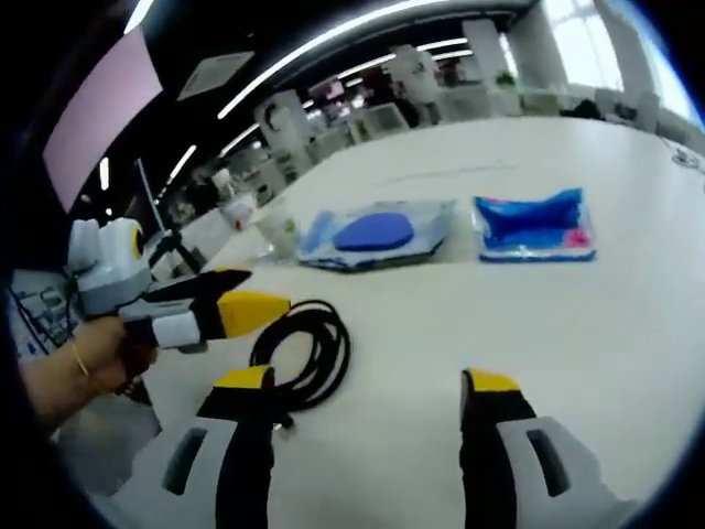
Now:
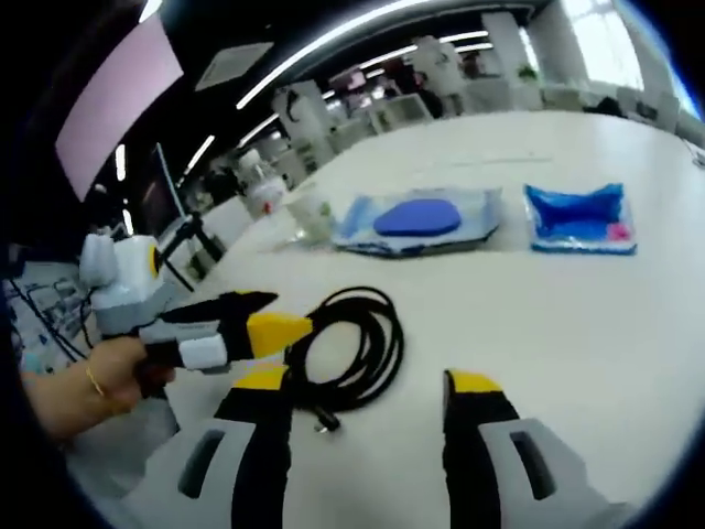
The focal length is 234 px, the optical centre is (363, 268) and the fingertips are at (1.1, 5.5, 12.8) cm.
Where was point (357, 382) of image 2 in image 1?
[308, 386]
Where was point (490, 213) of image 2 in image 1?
[440, 225]
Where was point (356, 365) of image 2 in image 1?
[307, 370]
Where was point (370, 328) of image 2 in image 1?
[322, 338]
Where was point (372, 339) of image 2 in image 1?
[323, 347]
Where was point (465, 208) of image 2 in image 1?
[419, 221]
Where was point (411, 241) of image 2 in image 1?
[365, 256]
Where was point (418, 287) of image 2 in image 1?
[370, 298]
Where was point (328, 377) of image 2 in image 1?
[285, 380]
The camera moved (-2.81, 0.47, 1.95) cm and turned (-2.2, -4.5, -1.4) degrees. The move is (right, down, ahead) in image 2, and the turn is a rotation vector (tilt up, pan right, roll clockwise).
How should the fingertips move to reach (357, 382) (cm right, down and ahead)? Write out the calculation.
Same point in image 1: (308, 386)
Lens distortion: too large to triangulate
Depth ≈ 15.2 cm
Right of the camera ≈ -0.4 cm
Down from the camera ≈ 8.2 cm
From the fingertips = (right, down, depth) - fingertips = (-0.4, 8.2, 15.2) - (1.1, 5.5, 12.8) = (-1.5, 2.7, 2.4) cm
Between the fingers? no
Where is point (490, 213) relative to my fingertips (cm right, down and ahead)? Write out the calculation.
Same point in image 1: (440, 225)
Lens distortion: too large to triangulate
Depth ≈ 21.1 cm
Right of the camera ≈ 13.2 cm
Down from the camera ≈ -5.7 cm
From the fingertips = (right, down, depth) - fingertips = (13.2, -5.7, 21.1) - (1.1, 5.5, 12.8) = (12.1, -11.2, 8.3) cm
Between the fingers? no
